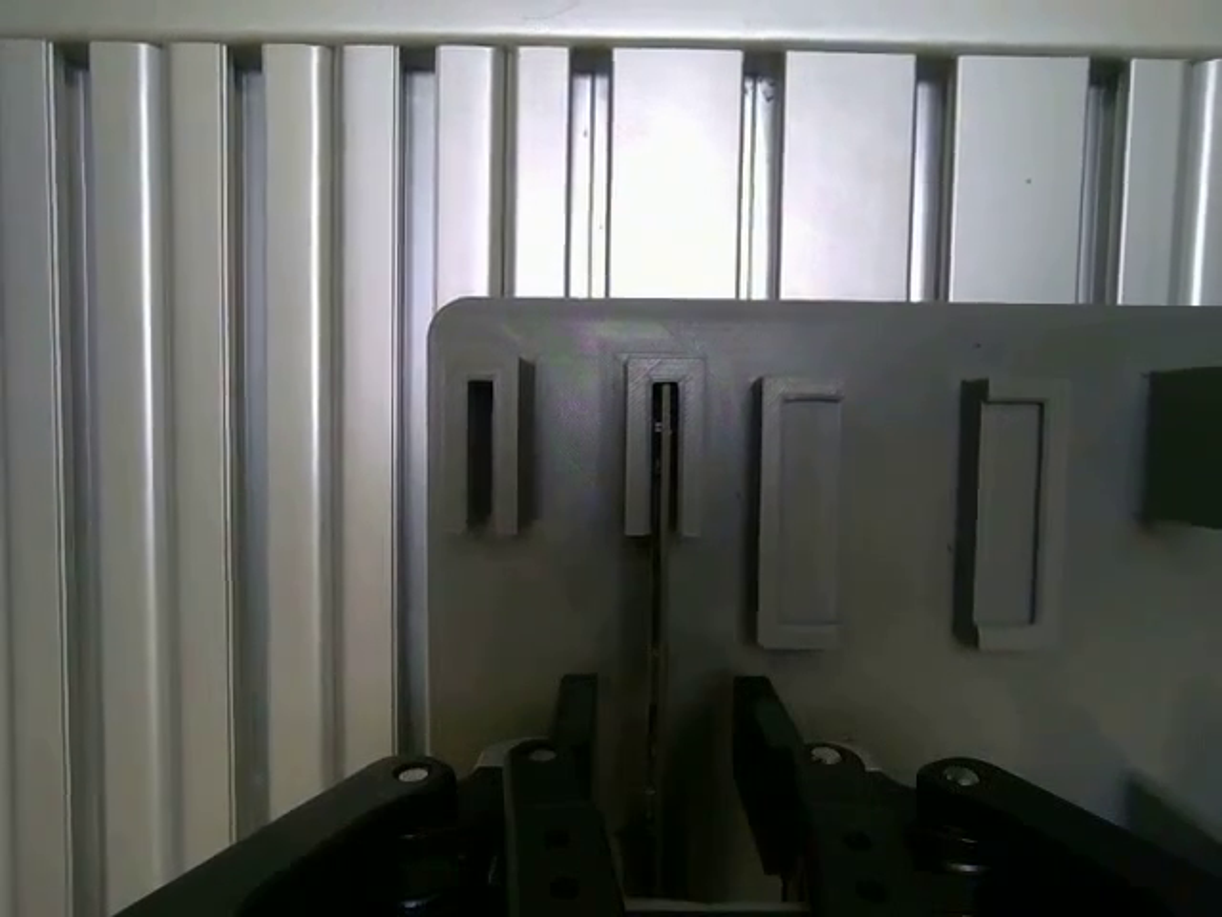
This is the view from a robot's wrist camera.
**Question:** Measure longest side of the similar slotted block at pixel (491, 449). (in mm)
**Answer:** About 33 mm.

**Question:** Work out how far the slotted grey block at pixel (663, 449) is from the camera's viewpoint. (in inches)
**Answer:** About 5.8 in.

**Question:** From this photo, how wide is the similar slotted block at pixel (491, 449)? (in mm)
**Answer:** About 17 mm.

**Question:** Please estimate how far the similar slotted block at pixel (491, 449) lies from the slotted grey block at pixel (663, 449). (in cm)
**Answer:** About 3.4 cm.

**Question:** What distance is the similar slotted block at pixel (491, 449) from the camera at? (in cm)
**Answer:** About 14.9 cm.

